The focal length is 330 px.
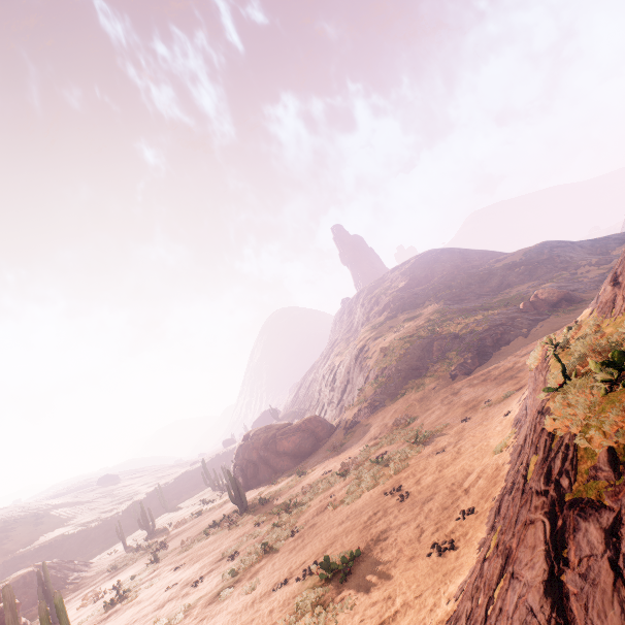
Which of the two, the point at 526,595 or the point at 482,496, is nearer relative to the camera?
the point at 526,595

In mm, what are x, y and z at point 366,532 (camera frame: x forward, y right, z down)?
(10785, 1751, 7117)

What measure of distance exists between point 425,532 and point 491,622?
566 centimetres

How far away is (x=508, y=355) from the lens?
28.9 metres

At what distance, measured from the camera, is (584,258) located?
50.6 m

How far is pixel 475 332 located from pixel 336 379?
27.3 m

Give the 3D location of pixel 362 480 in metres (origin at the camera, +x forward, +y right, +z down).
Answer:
(16.51, 2.48, 8.32)

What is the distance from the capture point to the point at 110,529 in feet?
179

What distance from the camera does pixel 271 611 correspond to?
924cm

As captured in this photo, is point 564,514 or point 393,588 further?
point 393,588

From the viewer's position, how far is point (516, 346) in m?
30.4

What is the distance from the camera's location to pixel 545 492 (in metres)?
4.18

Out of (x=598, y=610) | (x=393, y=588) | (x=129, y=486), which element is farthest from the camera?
(x=129, y=486)

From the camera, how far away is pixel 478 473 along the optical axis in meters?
10.4

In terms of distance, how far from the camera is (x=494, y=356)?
30.5m

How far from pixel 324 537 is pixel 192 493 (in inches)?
2502

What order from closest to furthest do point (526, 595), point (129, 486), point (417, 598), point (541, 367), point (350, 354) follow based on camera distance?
point (526, 595) < point (417, 598) < point (541, 367) < point (350, 354) < point (129, 486)

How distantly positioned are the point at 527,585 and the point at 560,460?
1457 mm

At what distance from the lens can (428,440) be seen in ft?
56.1

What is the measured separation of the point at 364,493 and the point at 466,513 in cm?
679

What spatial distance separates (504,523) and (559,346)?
5.85 meters

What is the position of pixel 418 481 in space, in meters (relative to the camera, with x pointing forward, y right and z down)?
(12.68, 4.02, 6.43)

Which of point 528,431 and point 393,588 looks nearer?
point 393,588
